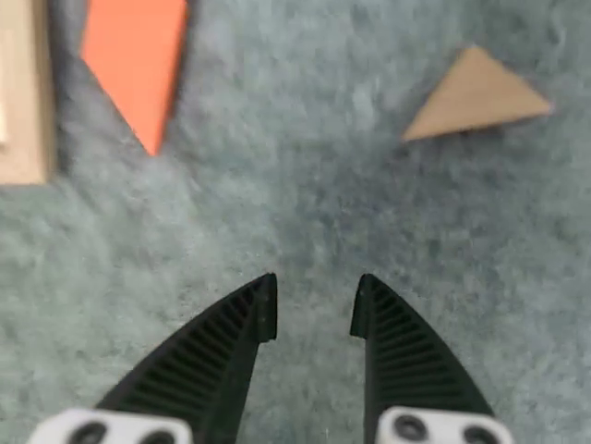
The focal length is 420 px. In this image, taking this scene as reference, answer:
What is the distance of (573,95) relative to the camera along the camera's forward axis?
0.139 meters

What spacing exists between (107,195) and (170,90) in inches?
1.62

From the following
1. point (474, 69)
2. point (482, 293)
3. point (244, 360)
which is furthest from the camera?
point (482, 293)

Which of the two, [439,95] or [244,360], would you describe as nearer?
[244,360]

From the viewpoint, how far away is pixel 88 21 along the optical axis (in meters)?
0.127

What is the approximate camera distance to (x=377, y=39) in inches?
5.25

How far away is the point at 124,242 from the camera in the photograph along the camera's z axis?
143mm

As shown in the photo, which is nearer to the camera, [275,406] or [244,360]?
[244,360]

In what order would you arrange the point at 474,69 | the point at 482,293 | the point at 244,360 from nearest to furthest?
the point at 244,360 → the point at 474,69 → the point at 482,293

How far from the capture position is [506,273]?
0.150 m

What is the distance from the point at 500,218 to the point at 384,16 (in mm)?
78

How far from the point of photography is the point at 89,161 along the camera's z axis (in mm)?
137

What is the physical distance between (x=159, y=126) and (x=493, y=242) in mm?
120

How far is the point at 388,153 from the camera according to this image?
0.461ft

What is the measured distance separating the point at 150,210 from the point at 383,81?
0.291ft

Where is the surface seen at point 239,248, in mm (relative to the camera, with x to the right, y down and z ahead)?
(-23, 9, 145)

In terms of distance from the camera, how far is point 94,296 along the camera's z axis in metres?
0.146

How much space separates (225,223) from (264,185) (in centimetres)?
1.9

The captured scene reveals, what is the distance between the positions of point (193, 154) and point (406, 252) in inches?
3.18

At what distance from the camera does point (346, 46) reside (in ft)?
0.438

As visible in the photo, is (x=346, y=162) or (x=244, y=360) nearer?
(x=244, y=360)

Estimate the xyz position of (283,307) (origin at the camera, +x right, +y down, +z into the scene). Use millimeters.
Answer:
(-8, 31, 150)

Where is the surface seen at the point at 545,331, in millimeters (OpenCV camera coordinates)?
(90, 41, 156)
